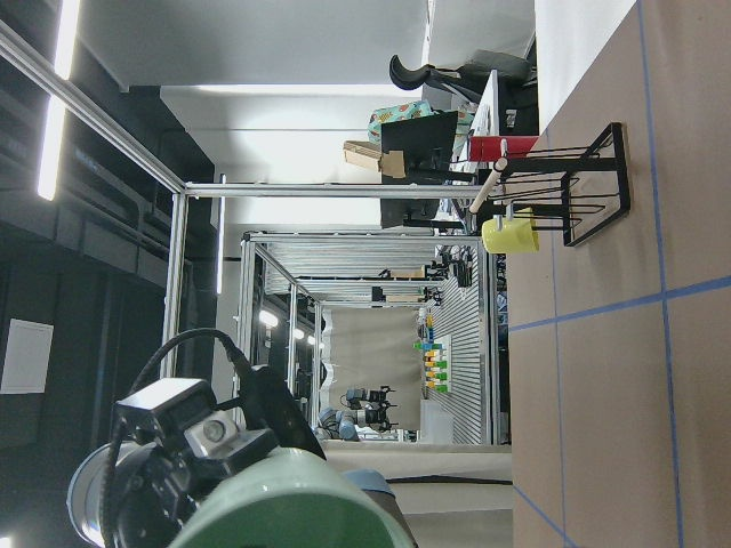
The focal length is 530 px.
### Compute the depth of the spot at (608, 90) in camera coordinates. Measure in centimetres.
80 centimetres.

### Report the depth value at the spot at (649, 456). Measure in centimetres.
67 centimetres.

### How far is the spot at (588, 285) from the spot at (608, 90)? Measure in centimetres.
31 centimetres.

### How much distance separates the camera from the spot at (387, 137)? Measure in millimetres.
2236 millimetres.

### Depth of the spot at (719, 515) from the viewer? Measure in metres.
0.53 metres.

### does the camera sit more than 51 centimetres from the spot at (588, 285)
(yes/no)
Yes.

